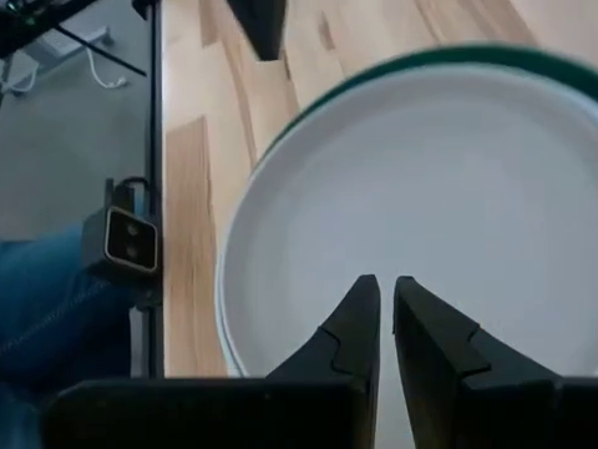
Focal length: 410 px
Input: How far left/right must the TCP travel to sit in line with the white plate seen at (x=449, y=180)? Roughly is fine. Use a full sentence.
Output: The off-center distance of the white plate seen at (x=449, y=180) from the gripper centerline is 0.05 m right.
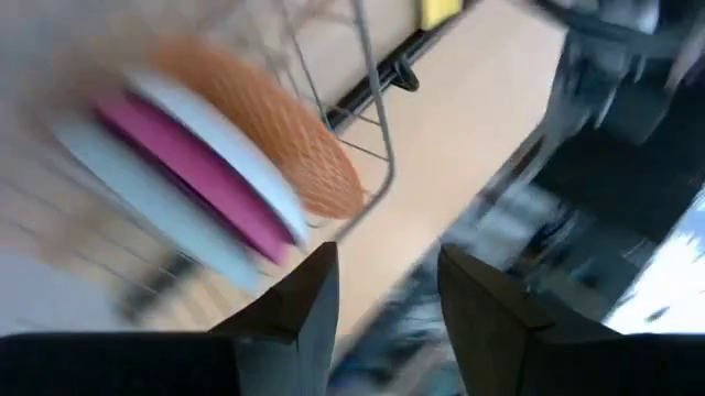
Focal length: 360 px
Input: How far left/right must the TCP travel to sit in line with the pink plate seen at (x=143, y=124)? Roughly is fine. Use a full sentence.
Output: The off-center distance of the pink plate seen at (x=143, y=124) from the gripper centerline is 0.14 m left.
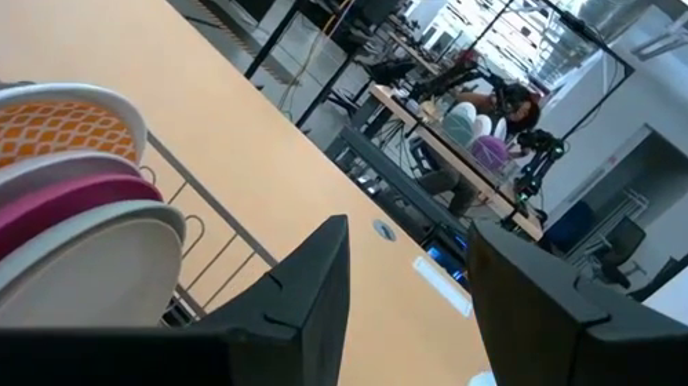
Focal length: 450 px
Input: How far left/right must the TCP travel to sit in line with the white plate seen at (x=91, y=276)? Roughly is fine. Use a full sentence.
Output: The off-center distance of the white plate seen at (x=91, y=276) from the gripper centerline is 0.20 m left.
